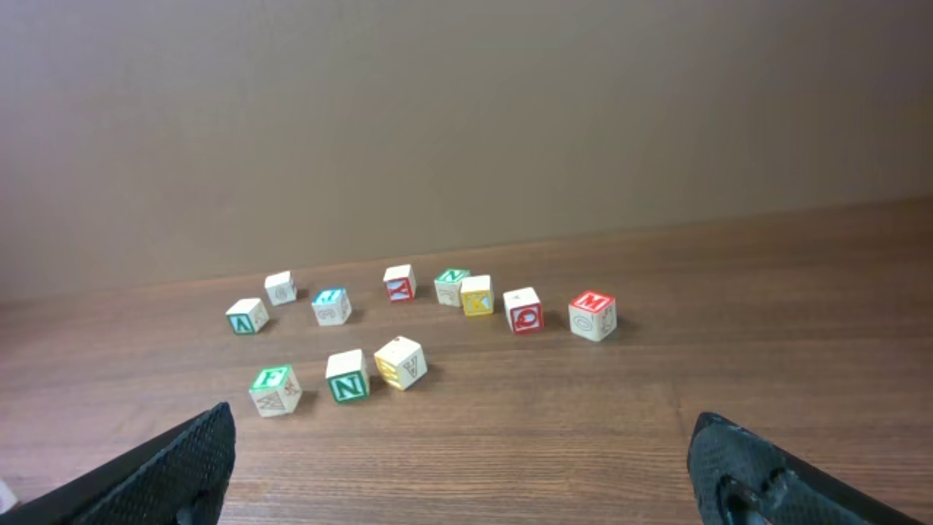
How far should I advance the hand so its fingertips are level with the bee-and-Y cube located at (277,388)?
239 mm

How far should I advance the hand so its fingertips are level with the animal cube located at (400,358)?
256 mm

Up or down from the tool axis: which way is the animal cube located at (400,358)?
down

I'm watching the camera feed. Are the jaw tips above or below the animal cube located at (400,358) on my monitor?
below

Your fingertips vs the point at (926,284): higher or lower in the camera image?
lower

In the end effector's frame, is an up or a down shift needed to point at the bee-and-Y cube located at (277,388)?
down

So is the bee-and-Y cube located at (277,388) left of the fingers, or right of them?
left

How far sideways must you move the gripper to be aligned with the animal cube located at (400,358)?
left 54 mm

